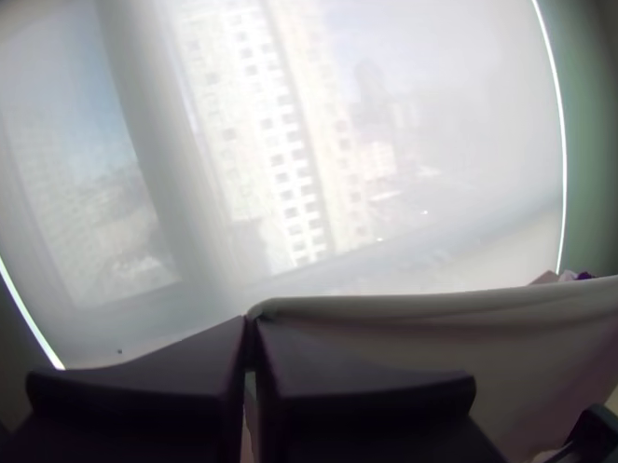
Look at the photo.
Tell me the distance from the viewpoint to pixel (468, 149). approximately 32.0 inches
Tell me the distance from the viewpoint to pixel (157, 149). approximately 24.7 inches
Say the depth of pixel (42, 110). approximately 20.8 inches
Check whether the distance from the camera to pixel (299, 151) is below 20 inches. no
I'd like the distance from the camera to pixel (309, 31). approximately 24.8 inches
